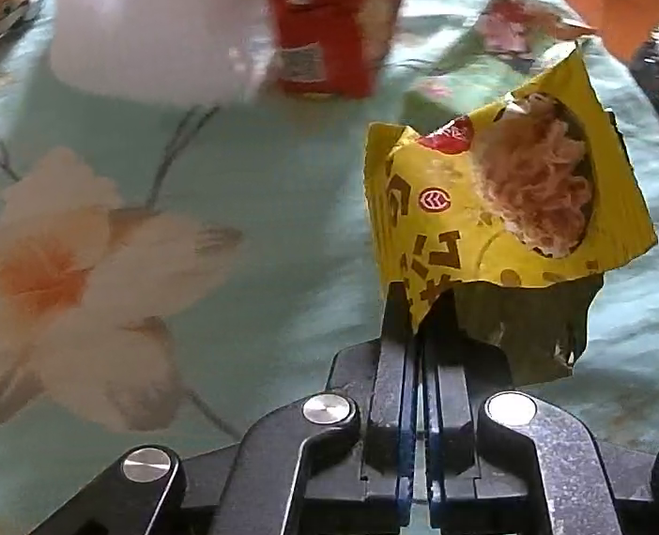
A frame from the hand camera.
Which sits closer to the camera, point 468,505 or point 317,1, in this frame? point 468,505
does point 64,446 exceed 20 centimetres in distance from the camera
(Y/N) N
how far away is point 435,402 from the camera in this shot 8.8 centimetres
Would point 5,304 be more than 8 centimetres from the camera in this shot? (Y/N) Y
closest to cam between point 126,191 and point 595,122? point 595,122
